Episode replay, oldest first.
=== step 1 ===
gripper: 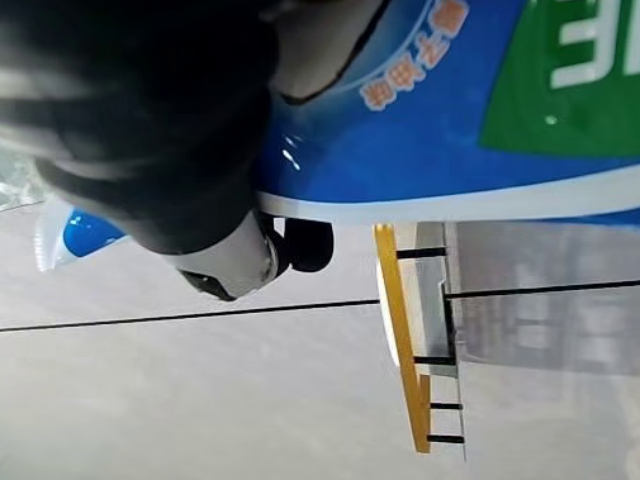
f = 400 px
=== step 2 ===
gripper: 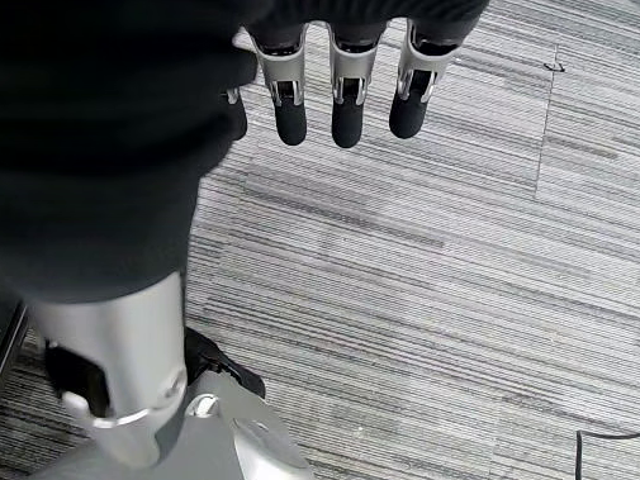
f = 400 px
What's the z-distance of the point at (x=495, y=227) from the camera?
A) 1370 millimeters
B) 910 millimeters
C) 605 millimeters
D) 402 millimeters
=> C
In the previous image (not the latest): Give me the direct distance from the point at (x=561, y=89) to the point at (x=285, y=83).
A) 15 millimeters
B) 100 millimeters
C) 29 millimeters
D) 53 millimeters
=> D
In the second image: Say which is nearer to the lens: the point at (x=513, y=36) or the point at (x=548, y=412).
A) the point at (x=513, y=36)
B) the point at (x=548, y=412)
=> B
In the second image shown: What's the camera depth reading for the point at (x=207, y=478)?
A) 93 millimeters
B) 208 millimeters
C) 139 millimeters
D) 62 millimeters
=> B
